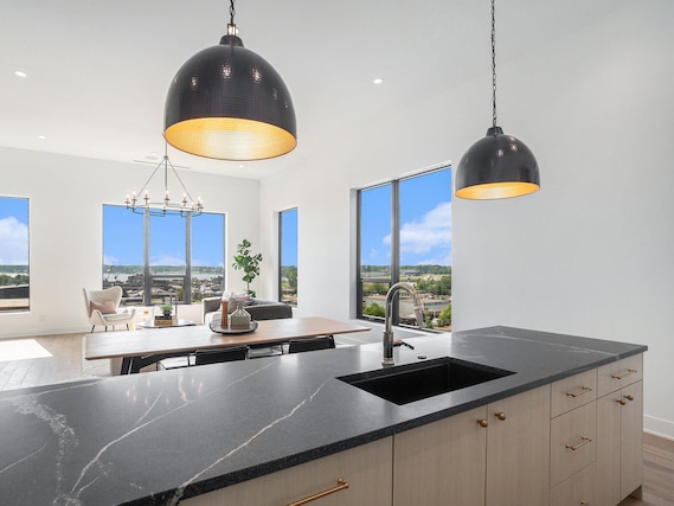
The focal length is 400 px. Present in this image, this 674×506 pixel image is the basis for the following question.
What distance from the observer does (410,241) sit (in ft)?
17.0

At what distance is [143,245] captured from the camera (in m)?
7.71

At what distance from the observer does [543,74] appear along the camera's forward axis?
361 cm

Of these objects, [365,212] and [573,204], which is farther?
[365,212]

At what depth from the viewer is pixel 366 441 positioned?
0.99 meters

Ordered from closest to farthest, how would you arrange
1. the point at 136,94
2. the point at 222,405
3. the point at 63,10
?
the point at 222,405 < the point at 63,10 < the point at 136,94

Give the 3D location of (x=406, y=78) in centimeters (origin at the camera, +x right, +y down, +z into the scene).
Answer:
(72, -179, 417)

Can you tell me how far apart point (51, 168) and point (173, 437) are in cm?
760

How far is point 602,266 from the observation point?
318 cm

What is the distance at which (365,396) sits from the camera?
129 centimetres

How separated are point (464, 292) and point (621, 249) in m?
1.48

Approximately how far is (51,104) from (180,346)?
12.9 feet

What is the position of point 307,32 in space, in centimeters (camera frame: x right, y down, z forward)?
(-25, -182, 332)

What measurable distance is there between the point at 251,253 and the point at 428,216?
482cm

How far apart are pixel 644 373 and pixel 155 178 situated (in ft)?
25.5

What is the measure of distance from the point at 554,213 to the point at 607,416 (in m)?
2.05

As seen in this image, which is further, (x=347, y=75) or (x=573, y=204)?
(x=347, y=75)

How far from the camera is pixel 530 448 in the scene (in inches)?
58.1

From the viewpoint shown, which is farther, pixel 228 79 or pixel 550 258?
pixel 550 258

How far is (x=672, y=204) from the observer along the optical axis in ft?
9.26

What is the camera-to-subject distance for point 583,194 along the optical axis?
331cm

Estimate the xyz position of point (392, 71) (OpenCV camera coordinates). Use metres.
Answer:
(0.55, -1.80, 4.01)

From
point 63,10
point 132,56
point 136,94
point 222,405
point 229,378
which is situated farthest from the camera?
point 136,94
